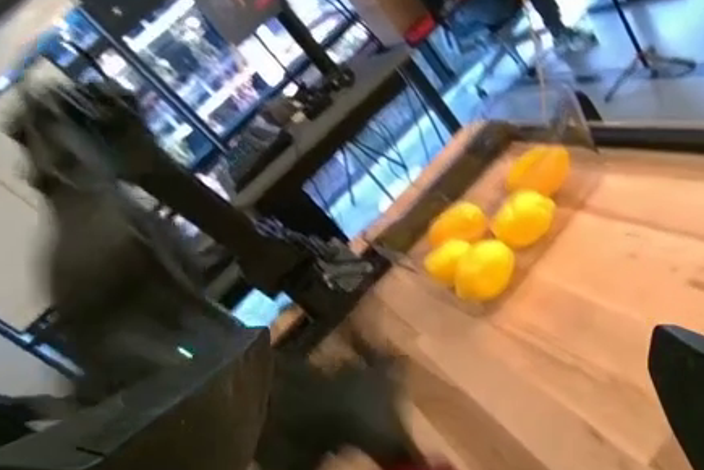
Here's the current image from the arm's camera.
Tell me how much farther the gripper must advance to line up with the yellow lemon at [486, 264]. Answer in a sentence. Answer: Only counting the approach direction, the yellow lemon at [486, 264] is forward of the fingertip plane by 404 millimetres.
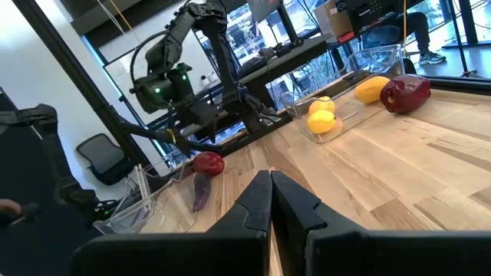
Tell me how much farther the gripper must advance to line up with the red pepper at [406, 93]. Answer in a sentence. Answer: Only counting the approach direction, the red pepper at [406, 93] is forward of the fingertip plane by 351 millimetres.
